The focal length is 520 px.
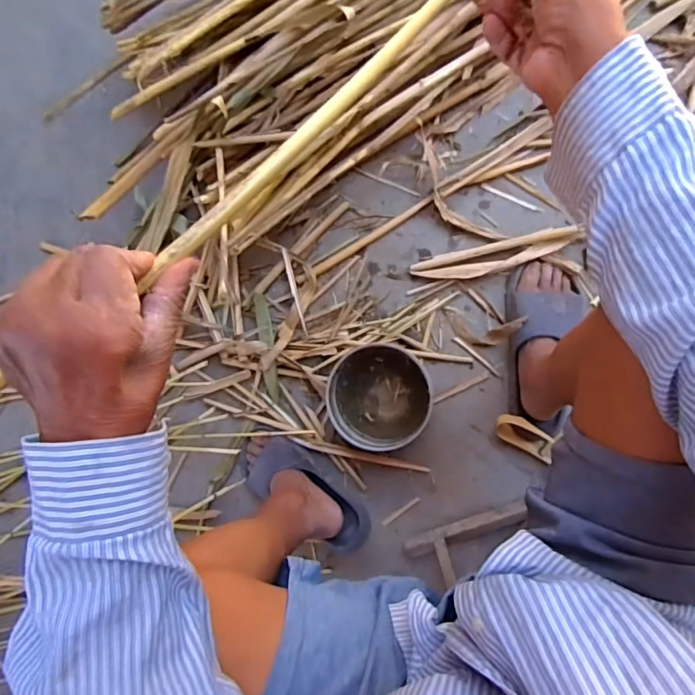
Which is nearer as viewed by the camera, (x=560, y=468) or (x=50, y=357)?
(x=50, y=357)

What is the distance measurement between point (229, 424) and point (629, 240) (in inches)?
28.78

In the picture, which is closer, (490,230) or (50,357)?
(50,357)

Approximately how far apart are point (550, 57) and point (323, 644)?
0.490m

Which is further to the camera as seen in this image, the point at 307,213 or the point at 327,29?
the point at 307,213

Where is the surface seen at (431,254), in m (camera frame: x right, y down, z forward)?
(0.135, -0.145, 0.840)

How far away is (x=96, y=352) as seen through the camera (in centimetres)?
27.1

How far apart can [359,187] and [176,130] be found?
274 millimetres

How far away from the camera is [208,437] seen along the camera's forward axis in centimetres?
89.6

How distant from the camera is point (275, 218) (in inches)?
30.73

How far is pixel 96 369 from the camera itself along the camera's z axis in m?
0.276

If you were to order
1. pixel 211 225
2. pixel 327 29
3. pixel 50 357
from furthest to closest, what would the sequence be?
pixel 327 29, pixel 211 225, pixel 50 357

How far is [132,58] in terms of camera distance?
2.643 feet

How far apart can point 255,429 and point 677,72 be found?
0.862 m

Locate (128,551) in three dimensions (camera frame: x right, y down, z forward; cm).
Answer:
(-12.6, 11.9, 29.9)

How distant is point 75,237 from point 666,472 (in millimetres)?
951

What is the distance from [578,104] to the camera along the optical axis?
34.2cm

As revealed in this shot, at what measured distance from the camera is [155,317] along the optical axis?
12.43 inches

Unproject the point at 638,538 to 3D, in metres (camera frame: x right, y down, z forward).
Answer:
(0.231, 0.152, 0.387)

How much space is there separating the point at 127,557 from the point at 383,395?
0.573 m

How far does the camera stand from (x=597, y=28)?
33.3 centimetres

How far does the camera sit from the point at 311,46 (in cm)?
72.4

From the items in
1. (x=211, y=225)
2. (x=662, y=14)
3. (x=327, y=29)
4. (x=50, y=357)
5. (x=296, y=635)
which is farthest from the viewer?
(x=662, y=14)
